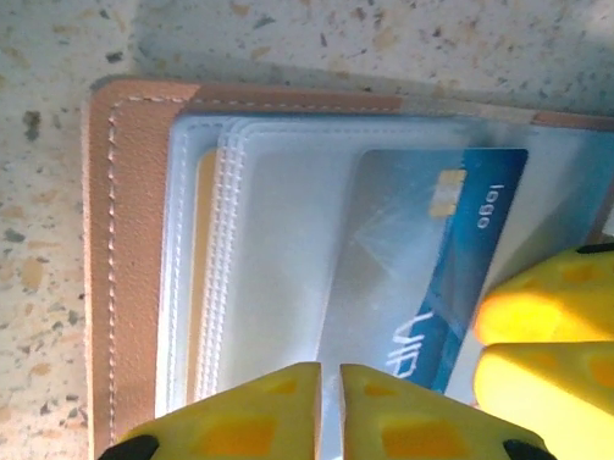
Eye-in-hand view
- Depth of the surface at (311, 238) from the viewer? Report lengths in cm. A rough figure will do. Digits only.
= 9
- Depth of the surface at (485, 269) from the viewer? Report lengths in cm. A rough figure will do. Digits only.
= 13
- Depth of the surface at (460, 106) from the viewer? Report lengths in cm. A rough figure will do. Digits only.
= 11
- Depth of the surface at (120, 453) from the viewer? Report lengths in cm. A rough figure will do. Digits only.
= 6
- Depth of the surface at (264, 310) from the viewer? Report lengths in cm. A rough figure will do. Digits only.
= 9
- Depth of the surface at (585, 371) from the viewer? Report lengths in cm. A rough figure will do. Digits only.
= 10
